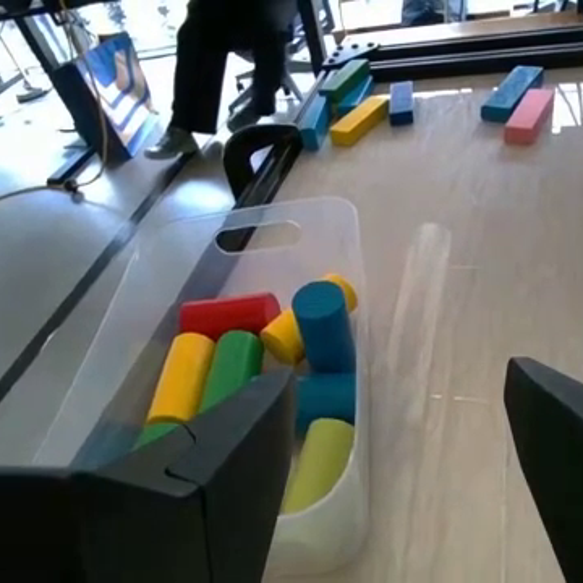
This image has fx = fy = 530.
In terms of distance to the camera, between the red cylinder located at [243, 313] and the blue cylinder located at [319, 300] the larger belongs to the red cylinder.
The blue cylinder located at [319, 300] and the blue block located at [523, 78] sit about thirty-eight centimetres from each other.
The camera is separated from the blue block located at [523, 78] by fifty-two centimetres.
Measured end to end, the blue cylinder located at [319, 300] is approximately five centimetres.
